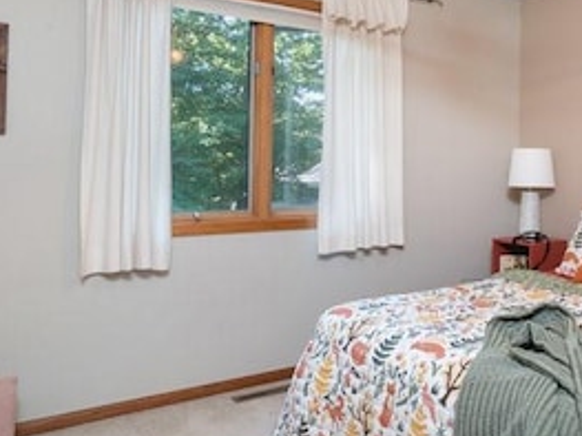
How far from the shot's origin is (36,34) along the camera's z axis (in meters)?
3.20

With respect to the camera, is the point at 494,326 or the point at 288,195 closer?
the point at 494,326

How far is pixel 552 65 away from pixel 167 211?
8.92 ft

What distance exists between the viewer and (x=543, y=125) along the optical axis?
13.9 feet

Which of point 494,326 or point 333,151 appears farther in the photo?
point 333,151

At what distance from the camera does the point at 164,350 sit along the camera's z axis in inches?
141

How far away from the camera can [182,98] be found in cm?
354

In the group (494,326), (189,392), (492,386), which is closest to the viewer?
(492,386)

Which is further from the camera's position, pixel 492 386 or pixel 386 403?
pixel 386 403

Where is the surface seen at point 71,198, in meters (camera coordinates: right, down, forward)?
(-0.97, -0.11, 3.33)

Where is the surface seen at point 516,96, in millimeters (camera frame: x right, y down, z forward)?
(1681, -911, 4436)

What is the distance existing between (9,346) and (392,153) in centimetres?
214

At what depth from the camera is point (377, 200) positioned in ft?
12.7

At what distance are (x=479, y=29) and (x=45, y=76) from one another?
8.78 ft

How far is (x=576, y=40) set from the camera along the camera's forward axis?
12.8 feet

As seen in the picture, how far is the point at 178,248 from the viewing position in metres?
3.56

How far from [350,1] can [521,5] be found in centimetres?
155

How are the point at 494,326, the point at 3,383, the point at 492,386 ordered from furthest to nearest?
1. the point at 3,383
2. the point at 494,326
3. the point at 492,386

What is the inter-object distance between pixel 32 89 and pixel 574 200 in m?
3.20

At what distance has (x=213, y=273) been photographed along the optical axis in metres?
3.64

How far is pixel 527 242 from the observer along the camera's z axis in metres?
3.89

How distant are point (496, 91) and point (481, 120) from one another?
0.88 feet

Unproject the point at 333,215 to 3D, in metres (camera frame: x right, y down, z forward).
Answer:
(0.27, -0.02, 3.78)
